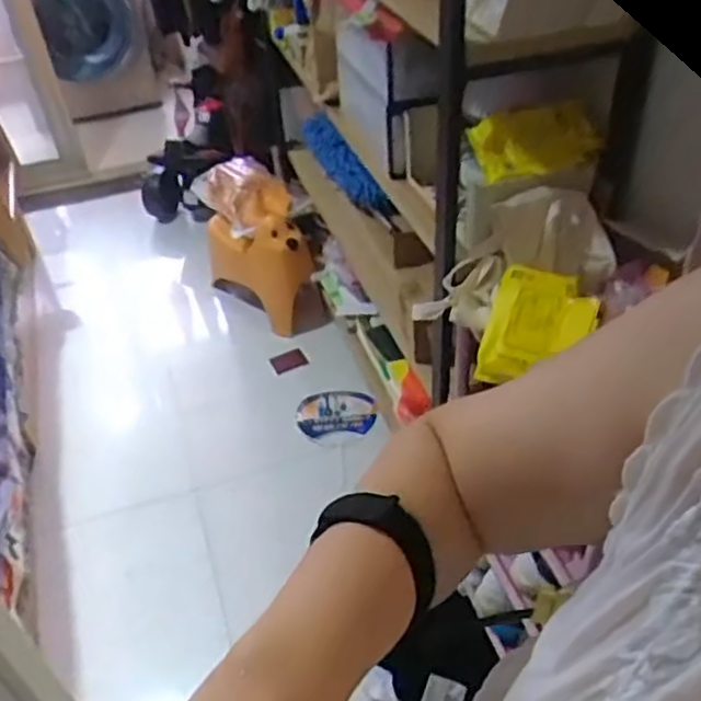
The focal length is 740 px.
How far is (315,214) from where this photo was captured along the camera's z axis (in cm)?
242.7

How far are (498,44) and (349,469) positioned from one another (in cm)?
129.5

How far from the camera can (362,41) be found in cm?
149.5

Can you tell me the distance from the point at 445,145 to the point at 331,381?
1.62m

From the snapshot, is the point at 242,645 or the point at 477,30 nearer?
the point at 242,645

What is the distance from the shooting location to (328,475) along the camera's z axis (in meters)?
2.00

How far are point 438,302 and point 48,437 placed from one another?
1755mm

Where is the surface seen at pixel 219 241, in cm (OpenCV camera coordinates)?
(-42.3, -35.2, 239.6)

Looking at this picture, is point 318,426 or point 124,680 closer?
point 124,680

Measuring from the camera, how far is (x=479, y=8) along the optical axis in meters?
1.02

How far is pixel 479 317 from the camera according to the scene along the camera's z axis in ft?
3.65

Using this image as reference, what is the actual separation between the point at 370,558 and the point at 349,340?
201.6cm

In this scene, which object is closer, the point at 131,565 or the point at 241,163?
the point at 131,565

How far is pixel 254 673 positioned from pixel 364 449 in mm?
1773

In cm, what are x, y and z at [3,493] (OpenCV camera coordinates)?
(-72.4, 29.8, 155.0)

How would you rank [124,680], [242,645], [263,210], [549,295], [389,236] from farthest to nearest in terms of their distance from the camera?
[263,210], [389,236], [124,680], [549,295], [242,645]

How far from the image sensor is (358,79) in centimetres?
169.4

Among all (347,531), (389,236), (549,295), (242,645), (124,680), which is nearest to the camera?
(242,645)

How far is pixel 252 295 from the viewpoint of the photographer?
8.575 feet

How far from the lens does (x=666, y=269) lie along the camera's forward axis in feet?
3.42

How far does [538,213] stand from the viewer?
114.2cm

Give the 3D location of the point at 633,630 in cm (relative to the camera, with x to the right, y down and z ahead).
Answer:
(10.4, 10.3, 27.3)

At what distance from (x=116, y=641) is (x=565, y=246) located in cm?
140.4
